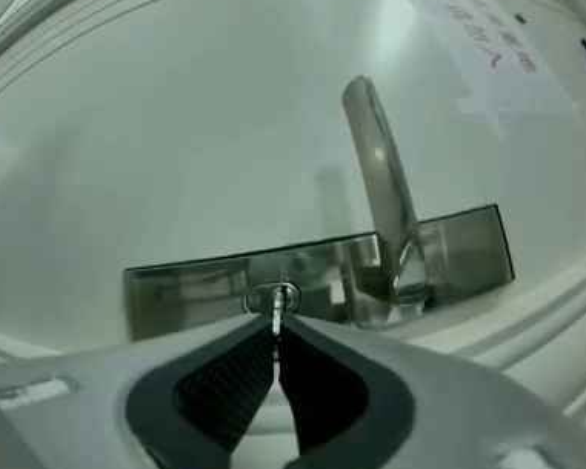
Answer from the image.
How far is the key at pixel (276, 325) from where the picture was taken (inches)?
Approximately 4.2 inches
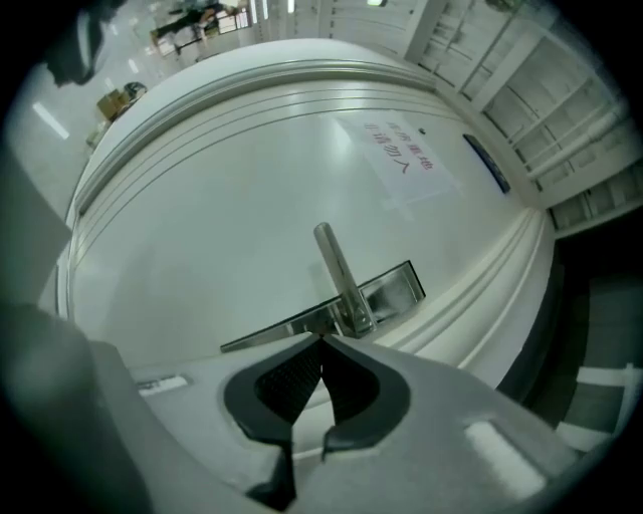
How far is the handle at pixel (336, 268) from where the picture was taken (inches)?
Approximately 6.4 inches
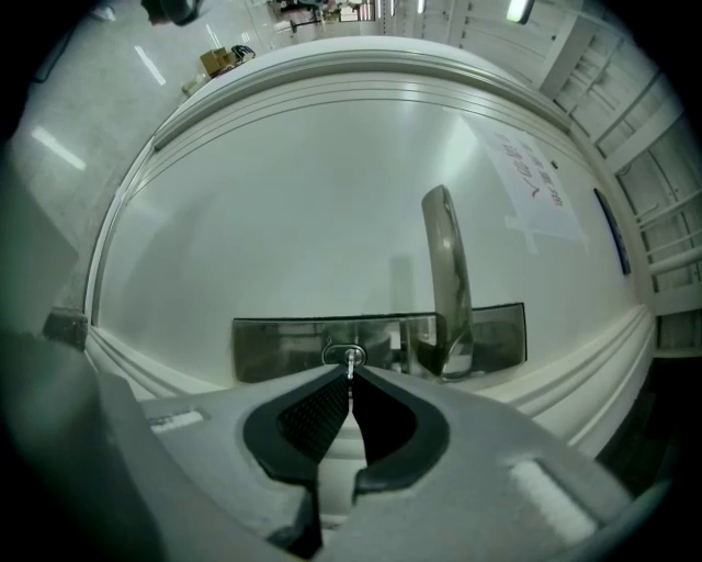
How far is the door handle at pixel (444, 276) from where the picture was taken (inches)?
Approximately 3.8 inches
